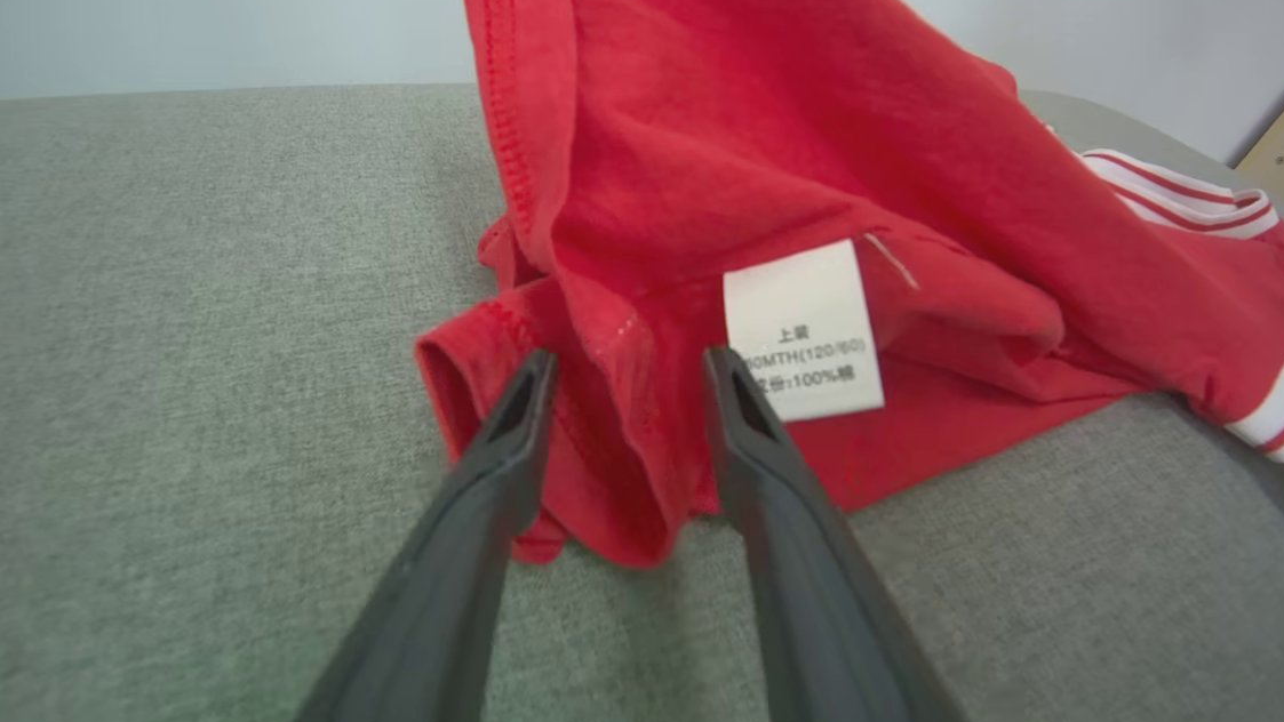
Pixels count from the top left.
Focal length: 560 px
Can you estimate how wide the label actually is (cm)?
2.5 centimetres.
For the label and the garment, which is farther from the camera?
(A) the label
(B) the garment
B
